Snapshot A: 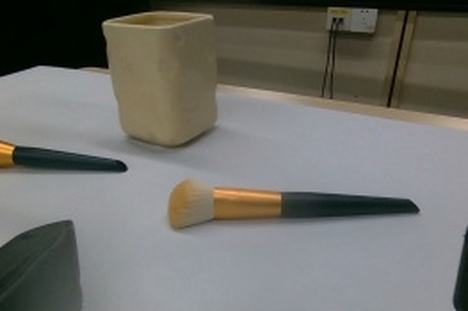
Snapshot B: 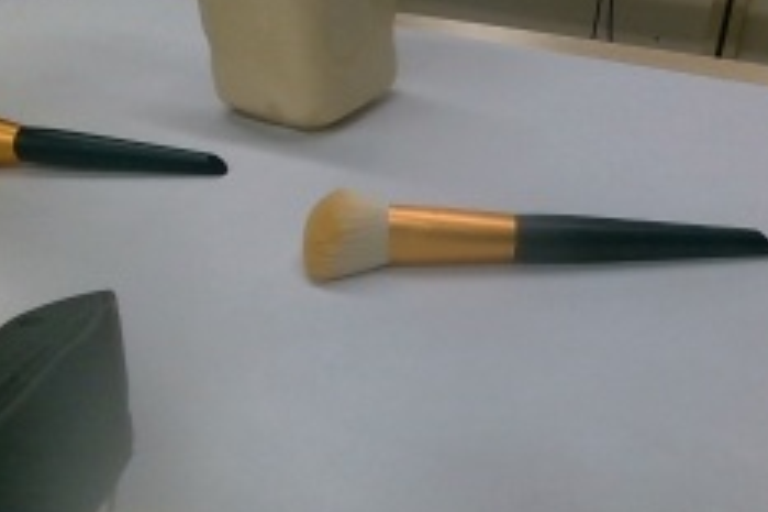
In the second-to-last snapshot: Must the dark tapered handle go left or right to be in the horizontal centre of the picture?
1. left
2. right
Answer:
2
